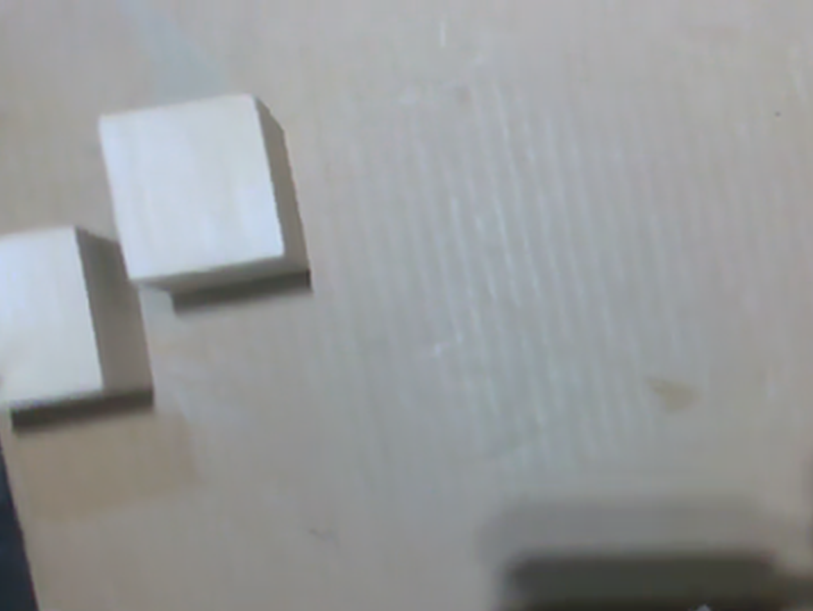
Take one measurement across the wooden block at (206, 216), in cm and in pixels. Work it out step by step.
True span ≈ 5.5 cm
Edge pixels: (188, 102), (217, 281)
Span in pixels = √((217 - 188)² + (281 - 102)²) = 181 px
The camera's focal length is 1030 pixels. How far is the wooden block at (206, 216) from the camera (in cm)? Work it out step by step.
Distance from the camera = focal length · true span / span in pixels = 1030 · 5.5 / 181 = 31.3 cm
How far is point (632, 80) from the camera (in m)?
0.38
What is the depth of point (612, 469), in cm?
37.8
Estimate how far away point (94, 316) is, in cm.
31.8
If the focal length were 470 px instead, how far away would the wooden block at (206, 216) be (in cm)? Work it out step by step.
Distance from the camera = focal length · true span / span in pixels = 470 · 5.5 / 181 = 14.3 cm
